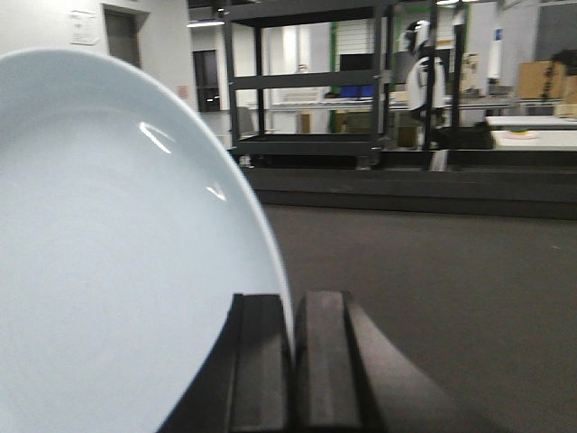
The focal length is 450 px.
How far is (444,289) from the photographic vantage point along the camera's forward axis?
71.7cm

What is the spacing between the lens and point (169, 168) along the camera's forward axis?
0.164 m

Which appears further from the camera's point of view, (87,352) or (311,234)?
(311,234)

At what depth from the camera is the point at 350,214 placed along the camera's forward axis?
109.7 cm

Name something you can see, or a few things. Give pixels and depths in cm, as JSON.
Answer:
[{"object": "black tiered rack", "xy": [306, 81], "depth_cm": 182.9}, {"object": "white plate", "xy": [109, 253], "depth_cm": 17.2}]

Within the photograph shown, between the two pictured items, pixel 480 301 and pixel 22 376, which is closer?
pixel 22 376

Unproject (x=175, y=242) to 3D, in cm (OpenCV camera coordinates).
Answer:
(-4.2, 1.5, 16.5)

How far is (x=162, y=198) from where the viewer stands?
16.7 cm

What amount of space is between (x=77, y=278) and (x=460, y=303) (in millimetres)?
615

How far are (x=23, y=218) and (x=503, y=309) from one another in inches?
25.31

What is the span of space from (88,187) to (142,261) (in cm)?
4.0

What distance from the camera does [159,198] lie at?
0.167 metres

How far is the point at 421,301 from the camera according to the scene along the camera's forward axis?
2.253 ft

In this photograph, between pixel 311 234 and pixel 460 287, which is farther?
pixel 311 234

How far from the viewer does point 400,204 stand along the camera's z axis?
108.4cm

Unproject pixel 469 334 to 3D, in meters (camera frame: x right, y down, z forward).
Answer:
(0.241, 0.177, 0.597)

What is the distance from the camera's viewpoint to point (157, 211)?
0.549ft

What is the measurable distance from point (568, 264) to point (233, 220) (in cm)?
79.4
